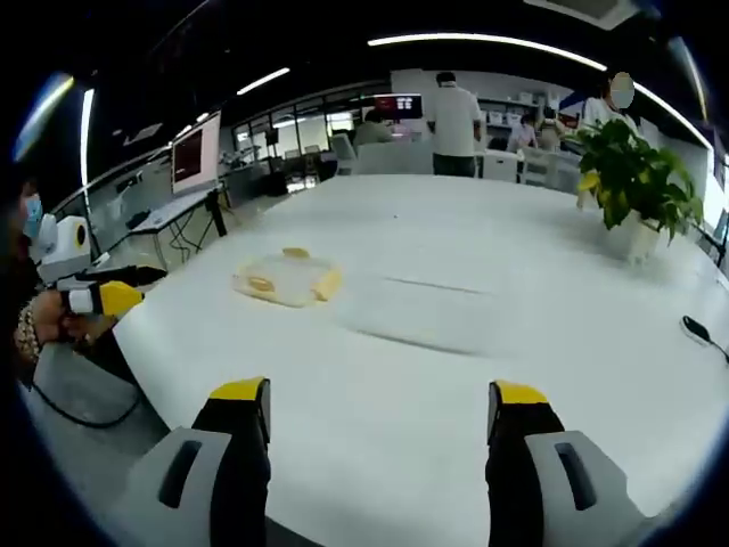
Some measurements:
Question: Which is the closer of the two, the point at (547, 247) or the point at (351, 407)?
A) the point at (351, 407)
B) the point at (547, 247)
Answer: A)

Question: Quick one: depth of the point at (351, 255)?
A) 8.9 inches
B) 17.1 inches
Answer: B)

Question: How far is the point at (306, 135) from where the picture was taken?
A) 288.0 inches
B) 192.8 inches
Answer: B)

Question: How much distance lies between the point at (488, 331) and the point at (306, 135), point to point?
A) 972.4 inches
B) 117.8 inches
C) 481.2 inches
D) 238.1 inches
Answer: D)

